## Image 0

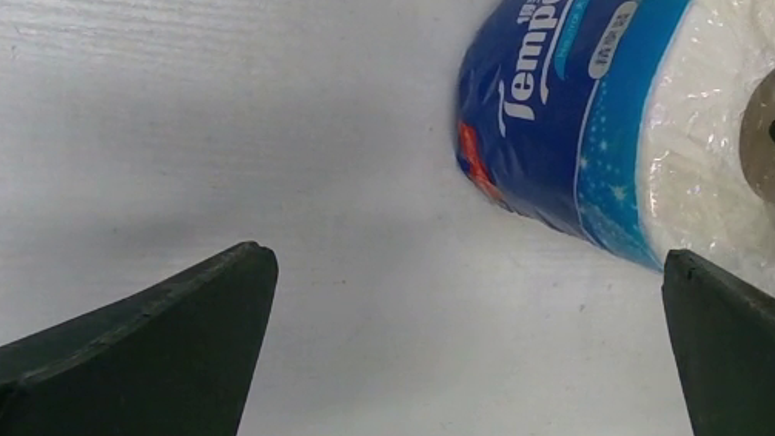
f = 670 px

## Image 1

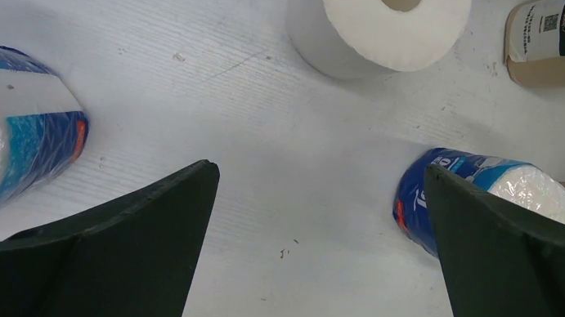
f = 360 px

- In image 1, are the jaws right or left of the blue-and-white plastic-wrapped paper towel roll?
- Right
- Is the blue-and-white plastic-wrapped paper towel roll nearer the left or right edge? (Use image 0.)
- Right
